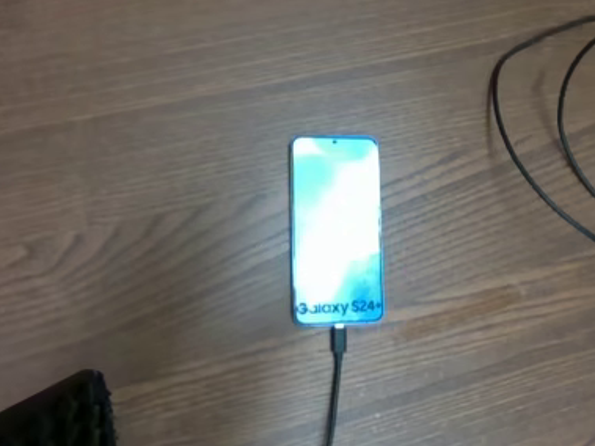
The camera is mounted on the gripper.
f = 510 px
required jaw opening for the phone at 336,255 ... 3 inches
the phone at 336,255 major axis length ... 6 inches
